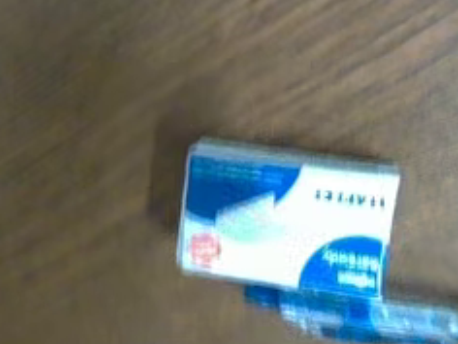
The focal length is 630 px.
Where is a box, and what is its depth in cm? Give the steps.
Location: (286, 214)
Edge pixels: (183, 204), (389, 232)
Size in pixels = √((389 - 183)² + (232 - 204)²) = 208 px
Actual size ≈ 5.1 cm
Depth = focal length · actual size / size in pixels = 630 · 5.1 / 208 = 15.4 cm
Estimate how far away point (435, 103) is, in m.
0.156
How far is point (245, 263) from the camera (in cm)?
15.9
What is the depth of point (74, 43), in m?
0.171
